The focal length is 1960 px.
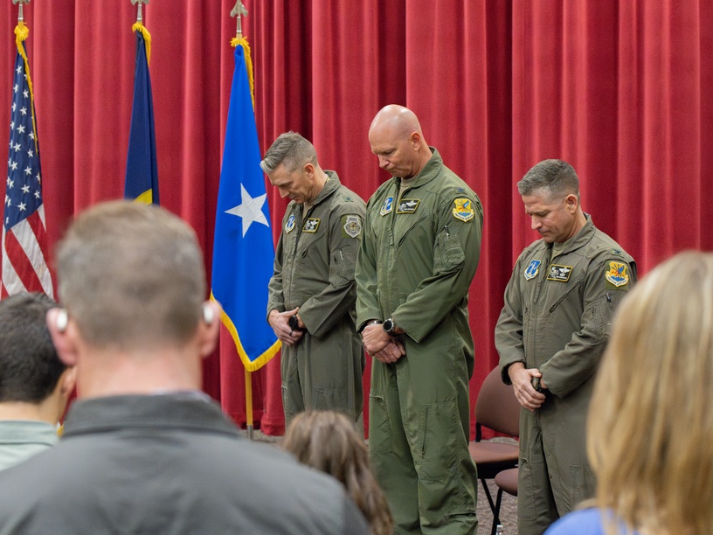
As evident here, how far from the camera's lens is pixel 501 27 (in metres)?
11.0

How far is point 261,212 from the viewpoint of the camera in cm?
983

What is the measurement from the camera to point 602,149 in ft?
34.1

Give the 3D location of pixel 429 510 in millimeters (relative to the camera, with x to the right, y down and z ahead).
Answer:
(267, 887, 7177)

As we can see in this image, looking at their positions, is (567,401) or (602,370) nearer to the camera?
(602,370)

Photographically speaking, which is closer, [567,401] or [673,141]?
[567,401]

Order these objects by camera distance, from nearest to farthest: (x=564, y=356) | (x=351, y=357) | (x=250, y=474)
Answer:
(x=250, y=474)
(x=564, y=356)
(x=351, y=357)

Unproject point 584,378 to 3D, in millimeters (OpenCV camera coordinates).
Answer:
(751, 365, 6468)

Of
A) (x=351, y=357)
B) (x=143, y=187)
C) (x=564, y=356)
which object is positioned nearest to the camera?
(x=564, y=356)

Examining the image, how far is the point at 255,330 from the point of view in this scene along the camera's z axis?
9.60 meters

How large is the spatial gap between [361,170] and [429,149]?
3.56m

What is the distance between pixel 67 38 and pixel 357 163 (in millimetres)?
2382

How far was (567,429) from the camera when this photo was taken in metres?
6.52

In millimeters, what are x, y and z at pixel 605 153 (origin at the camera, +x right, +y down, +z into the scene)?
(1326, -606, 10419)

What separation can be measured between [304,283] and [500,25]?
304 cm

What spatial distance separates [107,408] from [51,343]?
1639 mm

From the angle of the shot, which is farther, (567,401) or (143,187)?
(143,187)

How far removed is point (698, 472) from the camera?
6.45 ft

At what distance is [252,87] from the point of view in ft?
34.8

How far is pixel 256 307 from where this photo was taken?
379 inches

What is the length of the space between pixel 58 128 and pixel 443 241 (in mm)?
5698

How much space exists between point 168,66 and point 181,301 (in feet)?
33.5

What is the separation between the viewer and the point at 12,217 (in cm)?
992
